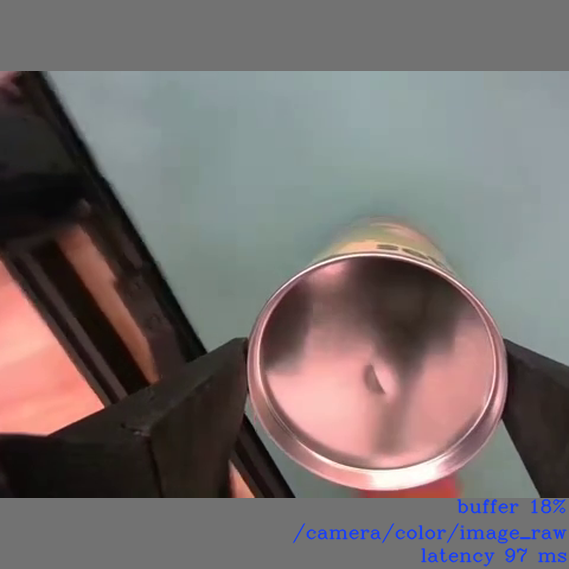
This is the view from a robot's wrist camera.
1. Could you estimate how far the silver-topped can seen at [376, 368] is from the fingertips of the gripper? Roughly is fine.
roughly 5 millimeters
